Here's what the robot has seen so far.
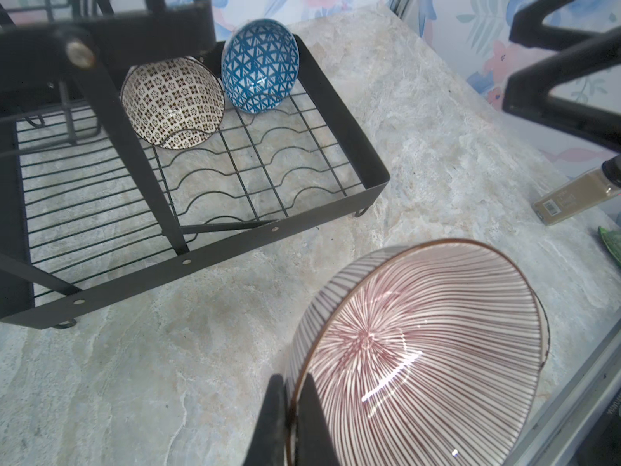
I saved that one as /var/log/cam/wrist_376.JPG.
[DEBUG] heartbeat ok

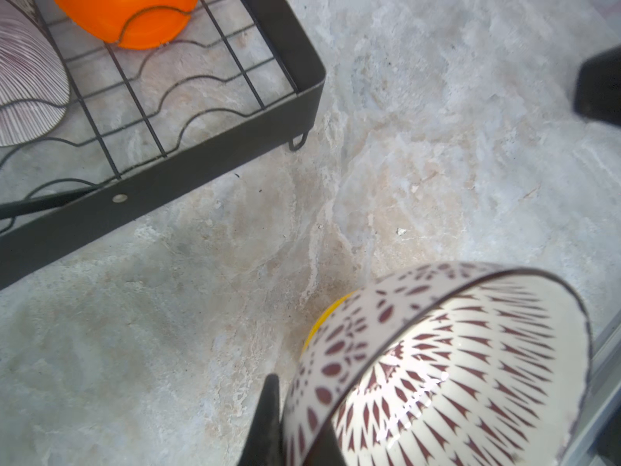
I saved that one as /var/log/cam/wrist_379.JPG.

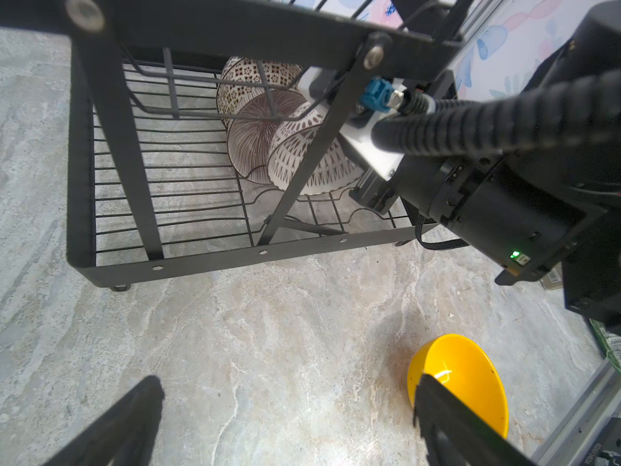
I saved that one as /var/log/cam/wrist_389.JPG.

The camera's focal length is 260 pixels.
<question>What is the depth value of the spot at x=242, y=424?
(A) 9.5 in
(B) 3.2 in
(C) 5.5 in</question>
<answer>A</answer>
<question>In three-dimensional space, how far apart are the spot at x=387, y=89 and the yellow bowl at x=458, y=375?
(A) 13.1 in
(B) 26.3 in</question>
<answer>A</answer>
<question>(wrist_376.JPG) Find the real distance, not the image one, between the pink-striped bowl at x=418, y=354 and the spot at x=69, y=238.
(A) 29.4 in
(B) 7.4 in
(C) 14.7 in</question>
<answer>C</answer>
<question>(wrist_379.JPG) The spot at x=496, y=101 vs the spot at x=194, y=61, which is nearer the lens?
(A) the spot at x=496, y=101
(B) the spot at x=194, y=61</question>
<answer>B</answer>
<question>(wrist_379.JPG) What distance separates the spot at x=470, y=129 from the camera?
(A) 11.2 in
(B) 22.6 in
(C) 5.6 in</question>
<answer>A</answer>
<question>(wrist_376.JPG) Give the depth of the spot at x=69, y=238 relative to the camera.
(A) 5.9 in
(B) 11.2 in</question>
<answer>B</answer>
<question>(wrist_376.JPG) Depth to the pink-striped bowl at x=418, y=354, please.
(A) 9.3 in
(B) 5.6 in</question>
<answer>B</answer>
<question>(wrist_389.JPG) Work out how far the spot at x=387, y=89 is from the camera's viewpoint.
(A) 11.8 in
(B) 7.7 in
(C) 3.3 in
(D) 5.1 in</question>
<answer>D</answer>
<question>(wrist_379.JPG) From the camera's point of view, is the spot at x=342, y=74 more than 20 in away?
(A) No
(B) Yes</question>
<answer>A</answer>
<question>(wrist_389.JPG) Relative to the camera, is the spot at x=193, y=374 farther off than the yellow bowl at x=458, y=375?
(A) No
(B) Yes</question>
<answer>A</answer>
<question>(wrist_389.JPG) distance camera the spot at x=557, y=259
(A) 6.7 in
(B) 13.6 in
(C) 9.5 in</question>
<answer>A</answer>
